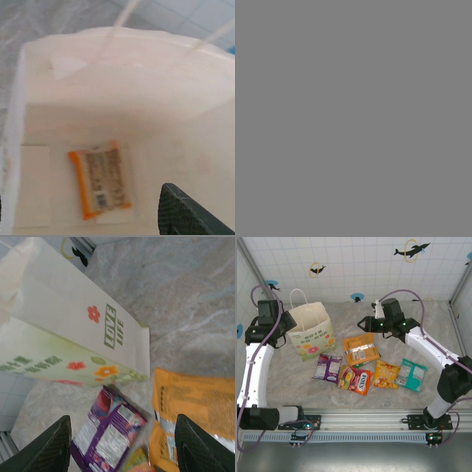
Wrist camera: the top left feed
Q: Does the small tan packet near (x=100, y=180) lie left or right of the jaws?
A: From what I can see, right.
